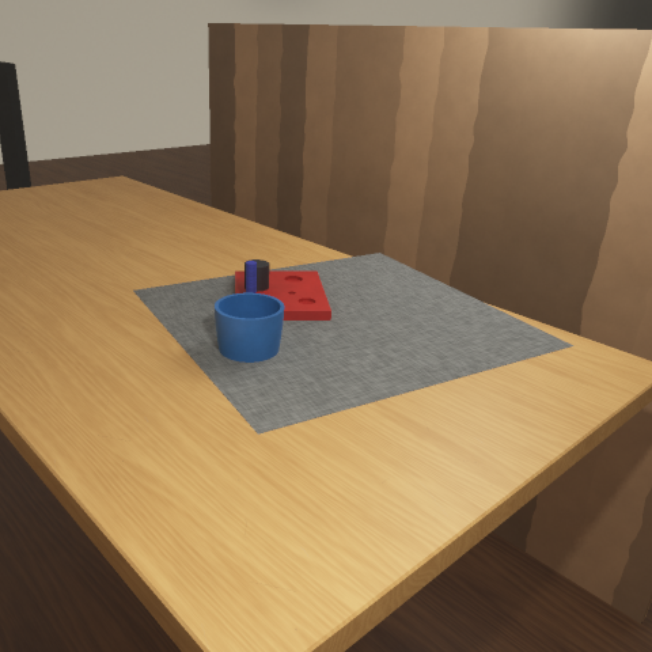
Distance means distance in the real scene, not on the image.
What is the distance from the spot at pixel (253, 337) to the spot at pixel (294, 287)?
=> 21.6 centimetres
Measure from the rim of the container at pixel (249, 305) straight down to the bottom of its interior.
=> 5.1 centimetres
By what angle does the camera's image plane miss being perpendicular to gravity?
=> 66°
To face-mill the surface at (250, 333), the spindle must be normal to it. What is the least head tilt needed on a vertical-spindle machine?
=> 86°
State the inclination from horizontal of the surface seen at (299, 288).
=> 4°
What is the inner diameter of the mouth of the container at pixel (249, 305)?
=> 7.2 centimetres
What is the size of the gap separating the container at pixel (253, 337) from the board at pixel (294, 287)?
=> 4.3 centimetres
